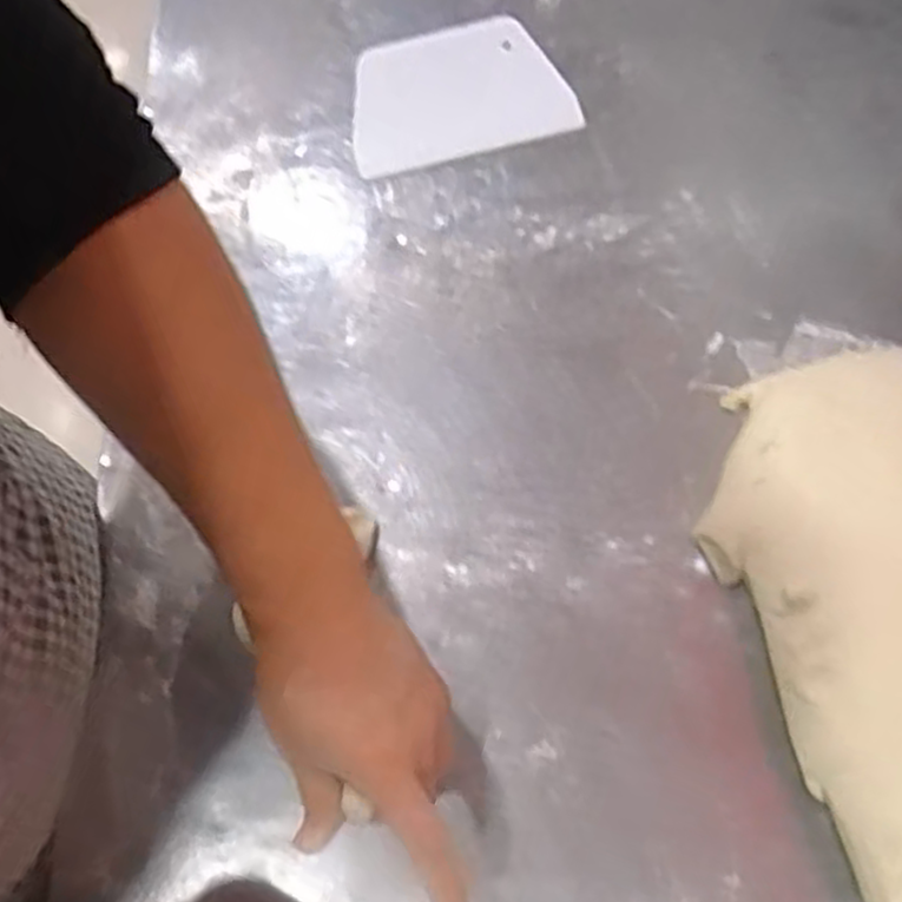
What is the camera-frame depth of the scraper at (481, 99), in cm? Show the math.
Opposite edges: (353, 155), (579, 100)
Physical size across the line of sight ≈ 15.5 cm
Apparent size = √((579 − 353)² + (155 − 100)²) = 233 px
Focal length ≈ 870 px
Distance = focal length × physical size / apparent size = 870 × 15.5 / 233 = 57.9 cm
